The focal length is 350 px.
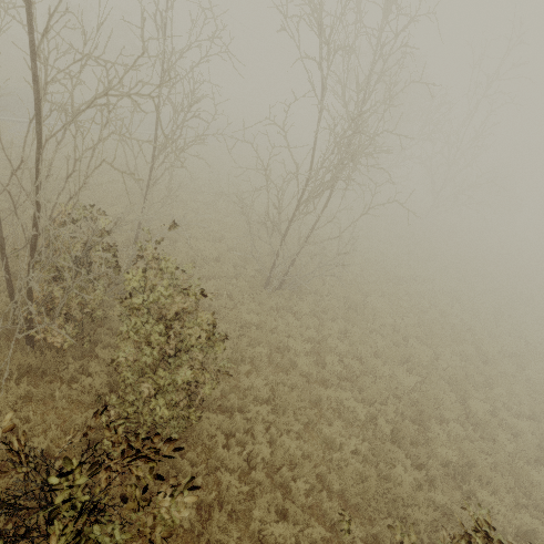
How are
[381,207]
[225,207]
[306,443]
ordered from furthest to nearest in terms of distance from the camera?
[381,207]
[225,207]
[306,443]

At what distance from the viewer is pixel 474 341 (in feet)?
50.3

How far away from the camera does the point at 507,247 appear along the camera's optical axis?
1369 inches

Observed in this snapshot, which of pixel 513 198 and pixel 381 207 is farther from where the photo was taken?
pixel 513 198

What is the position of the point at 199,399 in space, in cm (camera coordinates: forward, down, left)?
(650, 222, 129)

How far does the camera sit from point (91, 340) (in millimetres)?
8554

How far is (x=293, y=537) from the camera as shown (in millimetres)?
6576

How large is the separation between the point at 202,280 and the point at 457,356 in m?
10.2

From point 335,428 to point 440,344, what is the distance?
6947 millimetres

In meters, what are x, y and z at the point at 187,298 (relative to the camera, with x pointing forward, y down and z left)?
(6.48, 0.45, 1.54)

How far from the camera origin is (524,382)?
13.7 metres

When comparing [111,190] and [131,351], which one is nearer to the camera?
[131,351]

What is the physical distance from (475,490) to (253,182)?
19.3m

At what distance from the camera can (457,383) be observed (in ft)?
39.0

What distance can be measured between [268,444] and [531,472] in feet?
23.9

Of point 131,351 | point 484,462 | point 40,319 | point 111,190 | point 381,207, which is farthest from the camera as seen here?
point 381,207

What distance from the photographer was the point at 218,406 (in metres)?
8.68

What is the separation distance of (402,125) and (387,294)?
27.9 meters

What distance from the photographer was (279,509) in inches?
280

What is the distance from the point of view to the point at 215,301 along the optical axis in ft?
36.9
